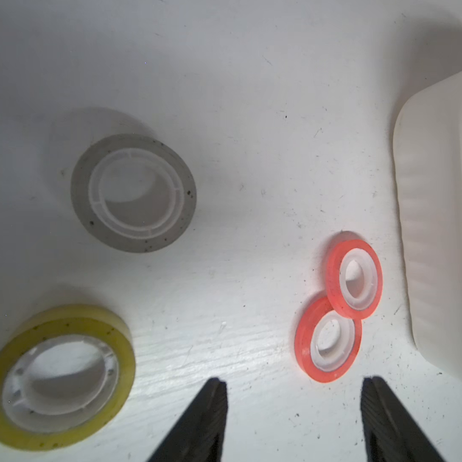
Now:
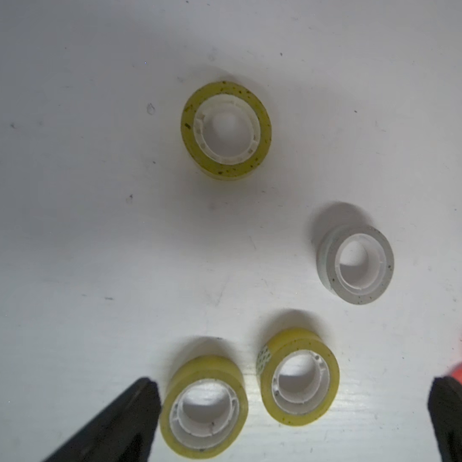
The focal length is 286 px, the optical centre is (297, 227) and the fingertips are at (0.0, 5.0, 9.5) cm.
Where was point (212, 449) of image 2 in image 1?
out of view
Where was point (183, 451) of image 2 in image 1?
out of view
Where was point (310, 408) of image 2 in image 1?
[94, 412]
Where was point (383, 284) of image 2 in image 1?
[183, 217]
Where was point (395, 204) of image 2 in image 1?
[198, 110]
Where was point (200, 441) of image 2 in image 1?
out of view
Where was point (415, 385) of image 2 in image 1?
[264, 333]
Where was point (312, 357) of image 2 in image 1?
[87, 341]
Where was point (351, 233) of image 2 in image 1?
[112, 149]
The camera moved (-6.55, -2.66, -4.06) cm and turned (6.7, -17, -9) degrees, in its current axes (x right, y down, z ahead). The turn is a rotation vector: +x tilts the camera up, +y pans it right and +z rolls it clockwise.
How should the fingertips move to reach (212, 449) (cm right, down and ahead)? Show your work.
In image 1: out of view, so can't triangulate
Depth by eye ≈ 15.4 cm
Right of the camera ≈ -4.5 cm
Down from the camera ≈ 11.3 cm
From the fingertips = (right, down, depth) - fingertips = (-4.5, 11.3, 15.4) - (0.0, 5.0, 9.5) = (-4.5, 6.3, 5.9) cm
Is that point where the fingertips would close? no
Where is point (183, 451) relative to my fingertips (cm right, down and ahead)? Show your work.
In image 1: out of view, so can't triangulate
Depth by eye ≈ 14.9 cm
Right of the camera ≈ -5.9 cm
Down from the camera ≈ 11.0 cm
From the fingertips = (right, down, depth) - fingertips = (-5.9, 11.0, 14.9) - (0.0, 5.0, 9.5) = (-5.9, 6.0, 5.4) cm
Is that point where the fingertips would close? no
